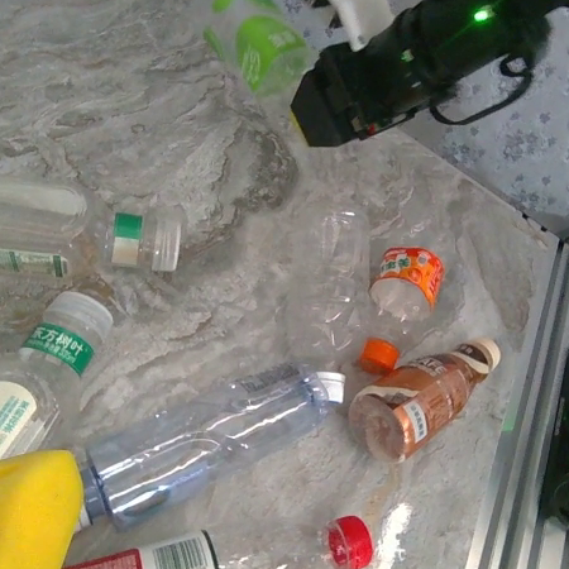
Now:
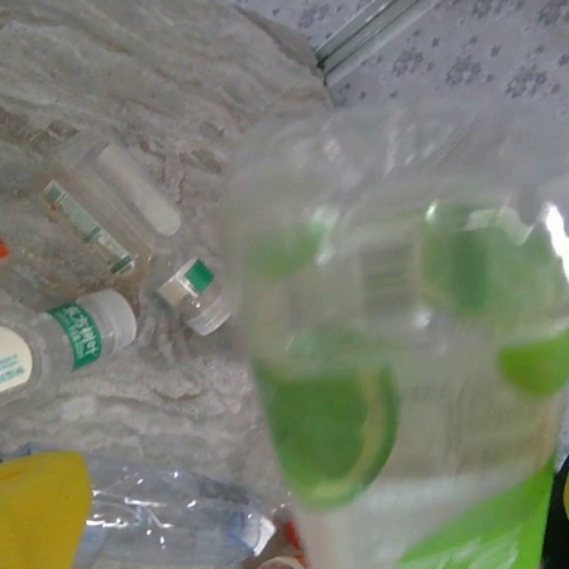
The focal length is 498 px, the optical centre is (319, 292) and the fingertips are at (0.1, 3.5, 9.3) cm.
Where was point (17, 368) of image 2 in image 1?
[21, 404]
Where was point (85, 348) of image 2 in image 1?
[71, 351]
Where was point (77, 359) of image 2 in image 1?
[73, 363]
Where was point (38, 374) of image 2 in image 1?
[43, 397]
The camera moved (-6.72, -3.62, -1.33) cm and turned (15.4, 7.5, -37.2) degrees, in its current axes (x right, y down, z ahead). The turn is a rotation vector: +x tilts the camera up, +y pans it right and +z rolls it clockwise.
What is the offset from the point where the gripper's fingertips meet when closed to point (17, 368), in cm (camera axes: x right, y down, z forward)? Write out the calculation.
Match in image 1: (21, 404)
Lens distortion: small
With the camera's turn undone = (21, 404) rotated by (-15.4, -7.5, 37.2) degrees = (-142, 298)
Parallax in x = -142 - 17 = -159 px
Pixels from centre = -142 - 319 = -461 px
Depth = (focal length × move right - pixels from centre × move ahead) / parallax = (498 × (-6.72) - (-461) × (-1.33)) / (-159) = (-3346.56 - 613.13) / (-159) = -3959.69 / (-159) = 24.9 cm
Right of the camera ≈ -15.3 cm
Down from the camera ≈ 3.8 cm
Offset = (right, down, depth) - fingertips = (-15.3, 3.8, 24.9) - (0.1, 3.5, 9.3) = (-15.4, 0.3, 15.6) cm
Would the fingertips close on that exact spot? no
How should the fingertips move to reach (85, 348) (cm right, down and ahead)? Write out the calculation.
Match in image 1: (71, 351)
Lens distortion: small
With the camera's turn undone = (71, 351) rotated by (-15.4, -7.5, 37.2) degrees = (-47, 287)
Parallax in x = -47 - 85 = -132 px
Pixels from centre = -47 - 319 = -366 px
Depth = (focal length × move right - pixels from centre × move ahead) / parallax = (498 × (-6.72) - (-366) × (-1.33)) / (-132) = (-3346.56 - 486.78) / (-132) = -3833.34 / (-132) = 29.0 cm
Right of the camera = (x - centre x) × depth / focal length = (85 - 319) × 29.0 / 498 = -13.6 cm
Down from the camera = (y - centre y) × depth / focal length = (348 - 292) × 29.0 / 498 = 3.3 cm
Offset = (right, down, depth) - fingertips = (-13.6, 3.3, 29.0) - (0.1, 3.5, 9.3) = (-13.7, -0.2, 19.7) cm
Would the fingertips close on that exact spot? no
